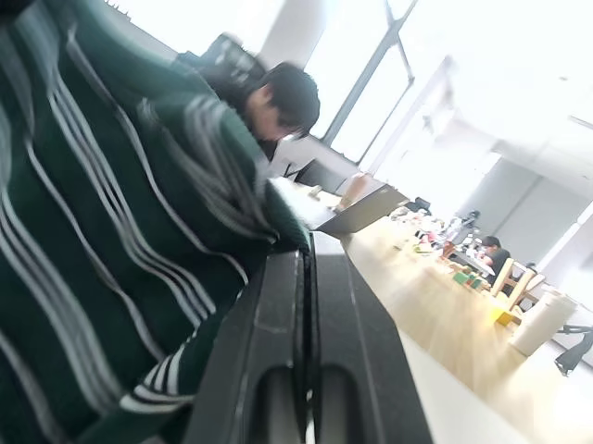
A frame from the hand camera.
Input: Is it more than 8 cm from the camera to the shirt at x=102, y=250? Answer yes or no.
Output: Yes.
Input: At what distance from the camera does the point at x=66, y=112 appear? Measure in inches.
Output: 4.3 in.
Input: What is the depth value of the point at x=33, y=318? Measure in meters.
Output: 0.102 m.
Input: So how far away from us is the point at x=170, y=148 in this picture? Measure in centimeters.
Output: 9.3 cm.
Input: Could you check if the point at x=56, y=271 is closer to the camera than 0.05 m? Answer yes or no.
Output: No.
